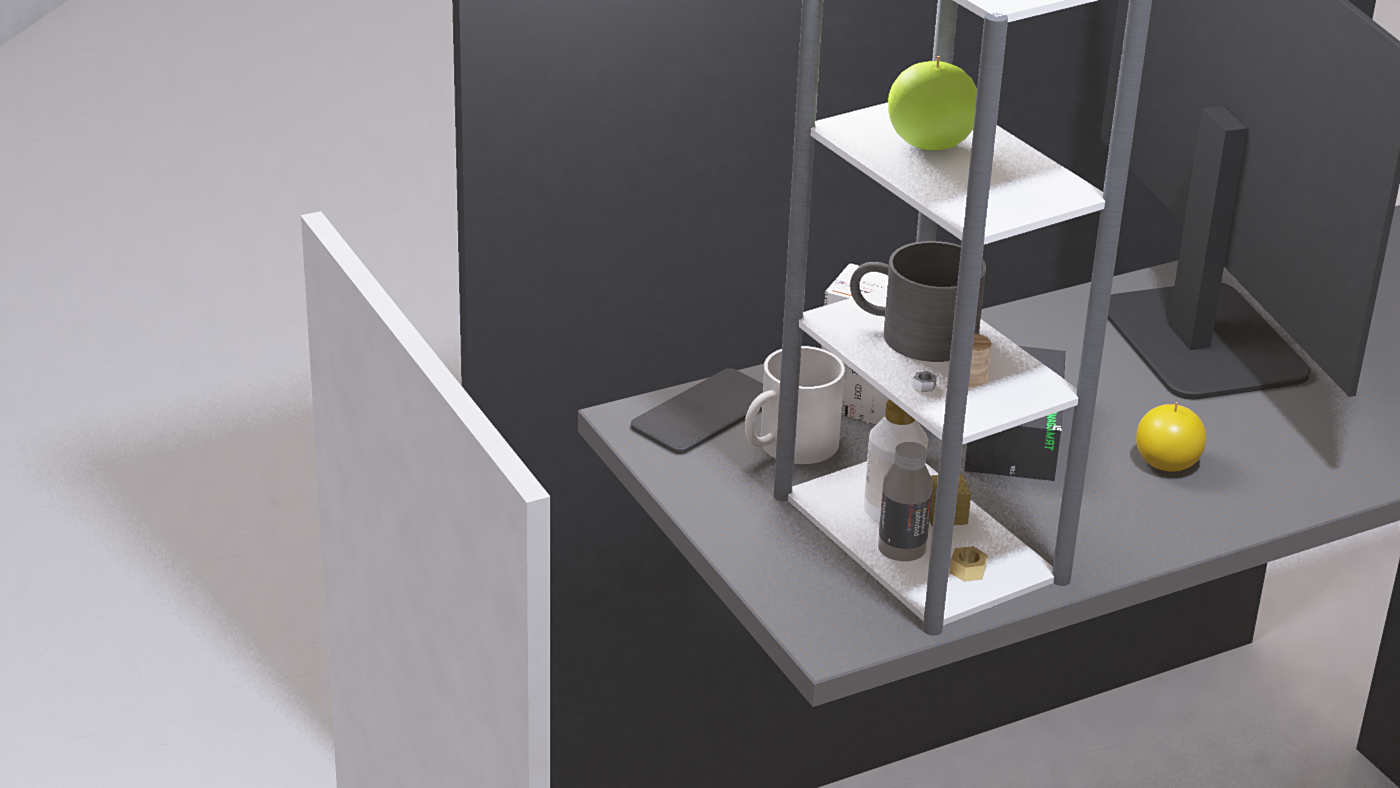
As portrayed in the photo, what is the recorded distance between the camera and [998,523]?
242.9 cm

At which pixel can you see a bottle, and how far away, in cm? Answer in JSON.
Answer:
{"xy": [906, 504], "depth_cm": 233.4}

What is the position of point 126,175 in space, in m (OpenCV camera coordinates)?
(-1.179, -0.449, 5.039)

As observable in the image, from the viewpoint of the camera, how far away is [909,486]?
232.7cm

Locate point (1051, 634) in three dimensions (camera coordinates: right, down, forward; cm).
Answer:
(51.6, 35.3, 359.6)

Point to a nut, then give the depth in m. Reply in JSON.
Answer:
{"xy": [968, 563], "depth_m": 2.342}

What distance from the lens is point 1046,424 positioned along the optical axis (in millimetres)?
2481

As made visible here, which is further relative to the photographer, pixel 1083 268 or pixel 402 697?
pixel 1083 268

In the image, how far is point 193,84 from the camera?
5412mm

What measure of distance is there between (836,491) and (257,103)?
3164 millimetres

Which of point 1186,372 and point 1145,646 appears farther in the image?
point 1145,646

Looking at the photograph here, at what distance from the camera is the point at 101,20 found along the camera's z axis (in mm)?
5684

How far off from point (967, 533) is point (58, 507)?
2.099 m

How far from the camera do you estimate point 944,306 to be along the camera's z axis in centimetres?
226.1

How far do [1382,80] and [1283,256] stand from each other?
0.275 metres

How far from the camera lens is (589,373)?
2.943 metres

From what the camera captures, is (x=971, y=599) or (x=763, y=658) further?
(x=763, y=658)

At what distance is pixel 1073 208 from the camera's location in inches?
83.67

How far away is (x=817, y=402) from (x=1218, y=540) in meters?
0.421
